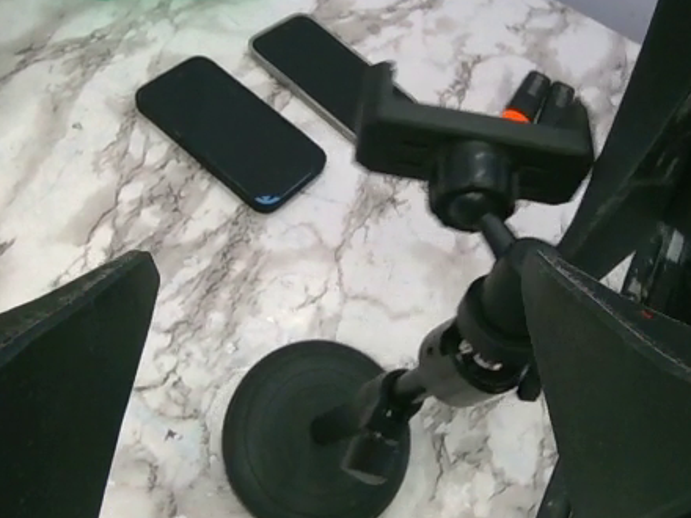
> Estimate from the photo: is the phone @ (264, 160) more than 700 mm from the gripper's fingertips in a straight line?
No
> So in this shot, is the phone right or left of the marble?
Right
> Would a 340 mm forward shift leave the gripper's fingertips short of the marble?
No
